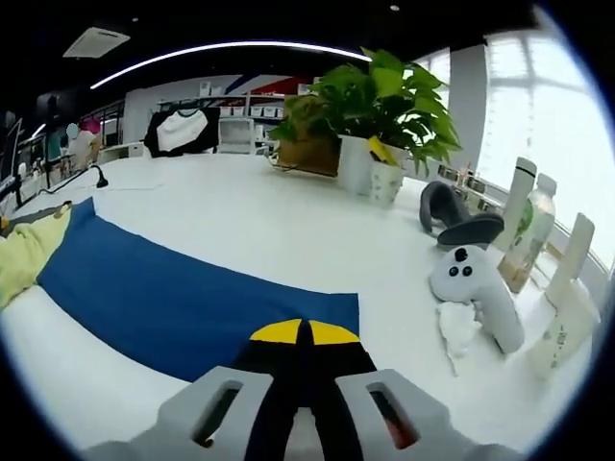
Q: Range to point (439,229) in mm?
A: ~308 mm
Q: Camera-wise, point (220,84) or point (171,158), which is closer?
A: point (171,158)
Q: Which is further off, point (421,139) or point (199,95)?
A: point (199,95)
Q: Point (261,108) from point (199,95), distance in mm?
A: ~1808 mm
